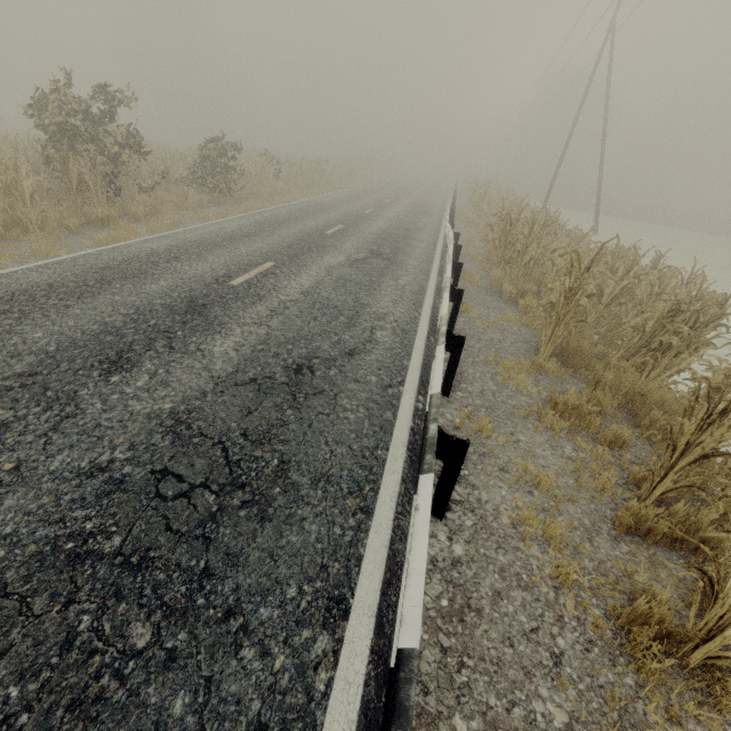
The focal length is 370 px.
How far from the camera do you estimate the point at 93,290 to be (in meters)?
5.89

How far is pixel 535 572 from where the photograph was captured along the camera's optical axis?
117 inches

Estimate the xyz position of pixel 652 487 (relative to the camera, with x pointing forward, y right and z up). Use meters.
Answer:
(3.70, 2.91, -1.23)

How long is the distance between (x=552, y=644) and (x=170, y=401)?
12.7ft

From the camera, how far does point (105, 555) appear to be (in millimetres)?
2406

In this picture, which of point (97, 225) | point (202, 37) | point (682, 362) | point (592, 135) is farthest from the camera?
point (592, 135)

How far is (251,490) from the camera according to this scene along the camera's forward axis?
9.92ft

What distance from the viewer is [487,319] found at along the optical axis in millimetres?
7801

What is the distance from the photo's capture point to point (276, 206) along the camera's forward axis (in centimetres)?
1609

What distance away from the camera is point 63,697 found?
1817 mm

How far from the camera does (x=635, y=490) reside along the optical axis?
378 cm

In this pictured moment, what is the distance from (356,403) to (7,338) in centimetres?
426

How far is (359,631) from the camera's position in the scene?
2.30 m

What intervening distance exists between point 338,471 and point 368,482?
29cm

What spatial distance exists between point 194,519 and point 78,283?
5470mm

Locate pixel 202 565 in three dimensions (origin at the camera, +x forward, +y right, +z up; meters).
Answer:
(2.46, -1.09, -1.35)

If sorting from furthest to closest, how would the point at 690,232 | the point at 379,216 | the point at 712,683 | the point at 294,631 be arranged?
1. the point at 690,232
2. the point at 379,216
3. the point at 712,683
4. the point at 294,631

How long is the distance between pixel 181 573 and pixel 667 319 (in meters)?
7.23

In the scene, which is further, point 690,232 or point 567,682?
point 690,232

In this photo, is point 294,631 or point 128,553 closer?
point 294,631

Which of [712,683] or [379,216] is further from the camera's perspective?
[379,216]

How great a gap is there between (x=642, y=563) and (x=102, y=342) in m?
6.12
